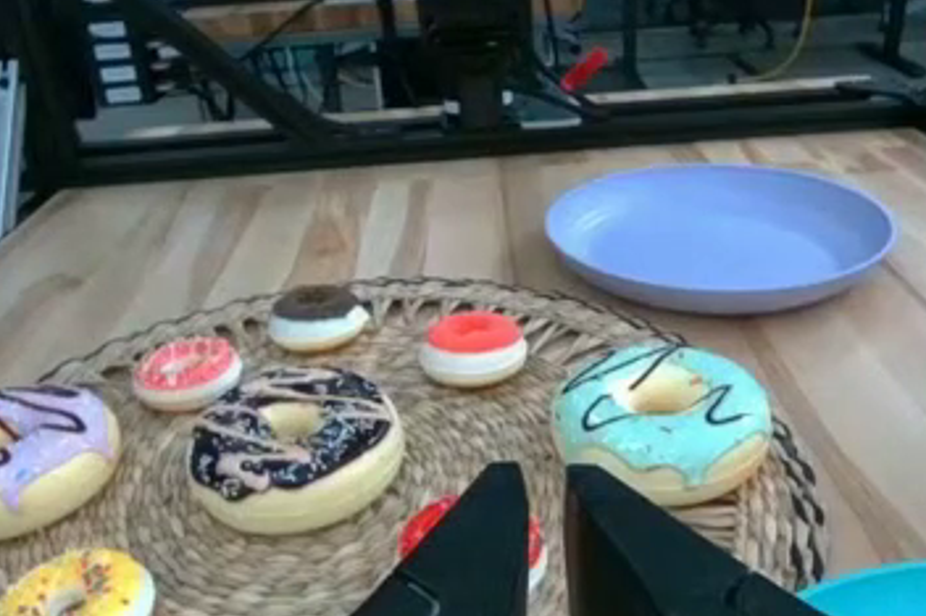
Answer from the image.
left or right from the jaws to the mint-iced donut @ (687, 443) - Right
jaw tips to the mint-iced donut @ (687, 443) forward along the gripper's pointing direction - 18 cm
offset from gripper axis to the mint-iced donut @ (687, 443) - Right: 6 cm and down: 8 cm
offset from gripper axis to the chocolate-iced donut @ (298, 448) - Left: 7 cm and down: 8 cm
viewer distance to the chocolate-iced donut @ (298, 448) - 31 cm
